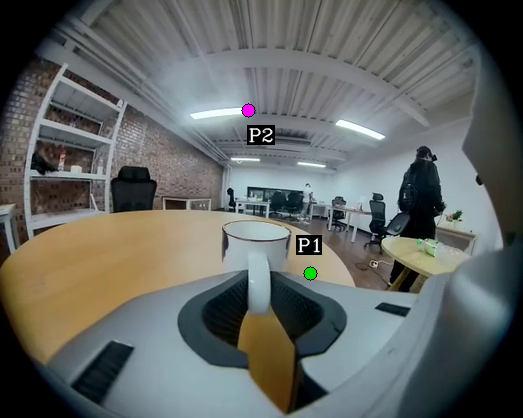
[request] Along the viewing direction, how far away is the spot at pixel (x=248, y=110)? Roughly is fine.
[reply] 174 cm
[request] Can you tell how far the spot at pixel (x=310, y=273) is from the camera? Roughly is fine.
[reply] 20 cm
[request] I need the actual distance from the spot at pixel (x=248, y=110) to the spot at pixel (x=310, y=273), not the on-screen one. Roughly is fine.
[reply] 234 cm
